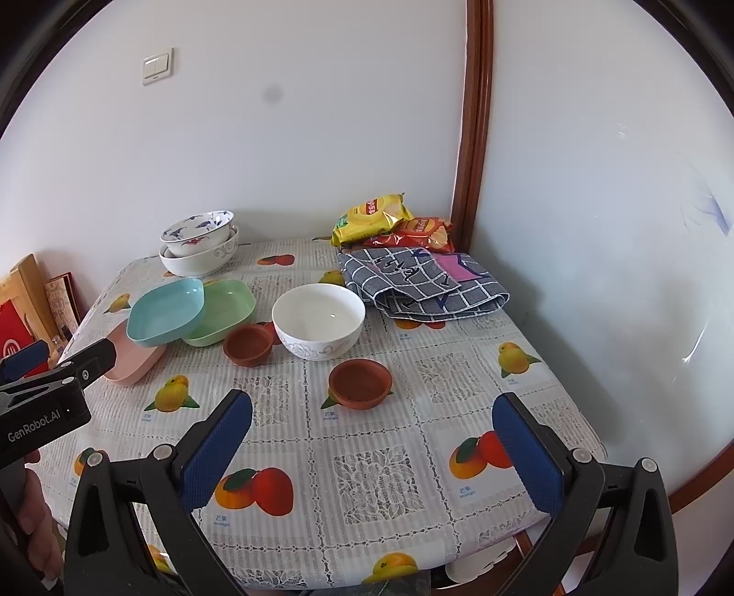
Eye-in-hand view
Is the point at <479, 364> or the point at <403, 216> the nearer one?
the point at <479, 364>
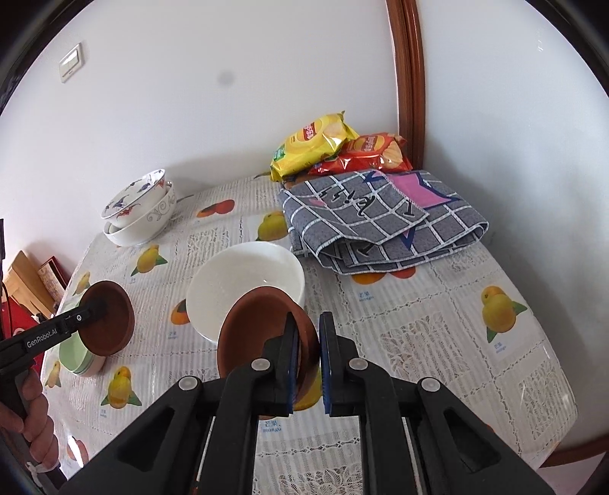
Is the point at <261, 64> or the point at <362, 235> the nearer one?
the point at <362, 235>
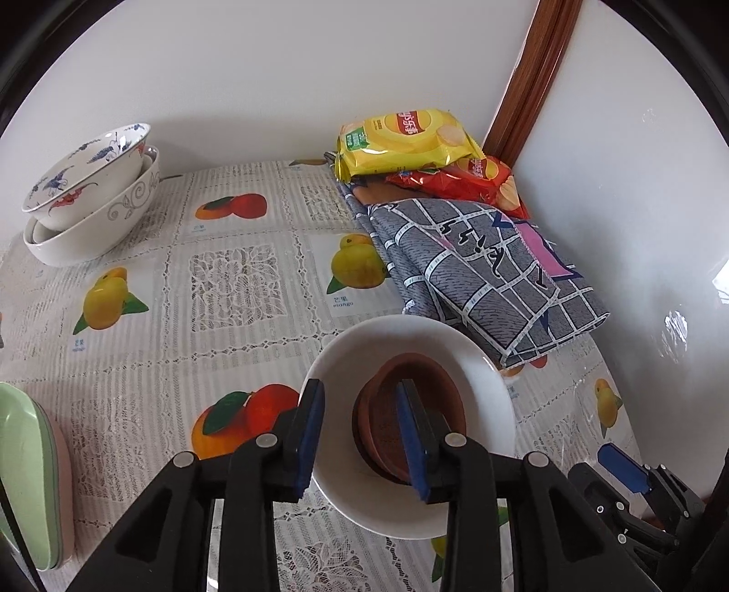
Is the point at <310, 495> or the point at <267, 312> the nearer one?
the point at <310, 495>
